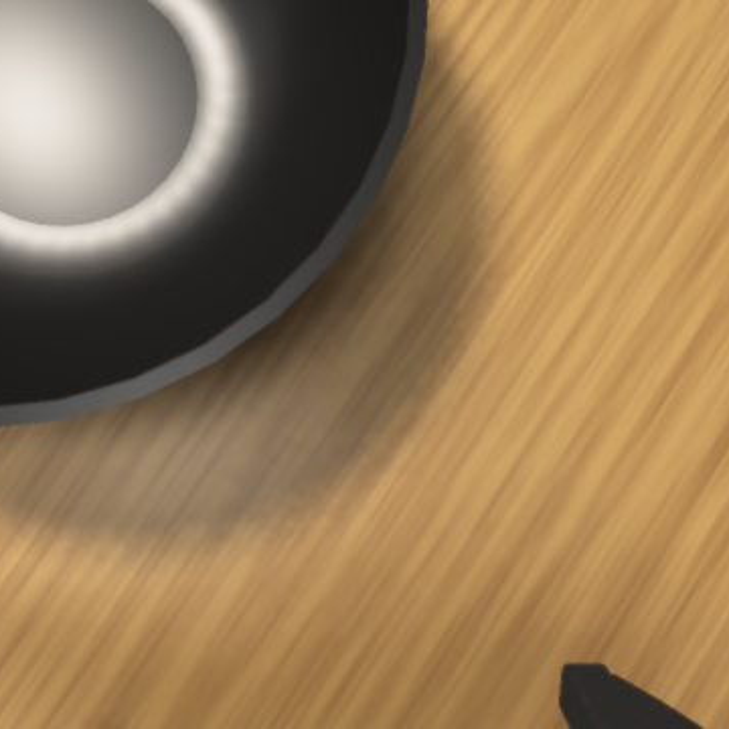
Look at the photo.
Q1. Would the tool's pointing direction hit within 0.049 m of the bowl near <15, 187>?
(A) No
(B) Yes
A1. A

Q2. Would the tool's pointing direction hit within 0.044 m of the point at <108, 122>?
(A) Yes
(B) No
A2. B

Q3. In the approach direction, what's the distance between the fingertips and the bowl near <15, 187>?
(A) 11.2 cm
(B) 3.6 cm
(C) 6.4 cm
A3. C

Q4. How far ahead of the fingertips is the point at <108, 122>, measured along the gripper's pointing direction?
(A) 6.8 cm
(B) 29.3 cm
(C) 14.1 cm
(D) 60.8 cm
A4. A

